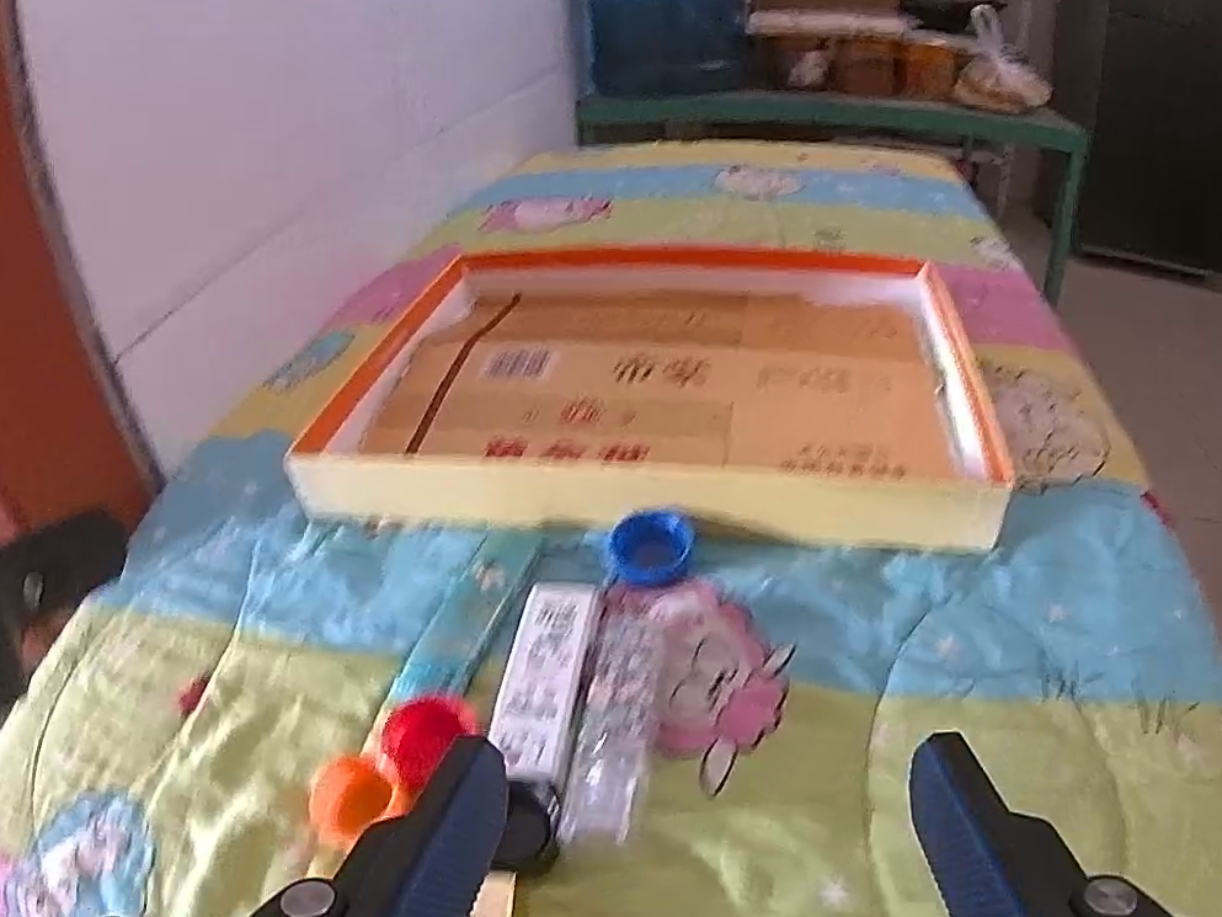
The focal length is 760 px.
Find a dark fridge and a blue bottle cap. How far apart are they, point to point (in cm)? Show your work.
Dark fridge: pixel (1140, 25), depth ≈ 141.3 cm
Blue bottle cap: pixel (647, 547), depth ≈ 28.6 cm
Difference across the image ≈ 182.3 cm
Depth difference = 141.3 - 28.6 = 112.7 cm
Straight-line distance = sqrt(difference across the image^2 + depth difference^2) = sqrt(182.3^2 + 112.7^2) = 214.3 cm
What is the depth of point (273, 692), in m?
0.240
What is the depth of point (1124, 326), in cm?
160.0
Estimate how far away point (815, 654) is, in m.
0.252
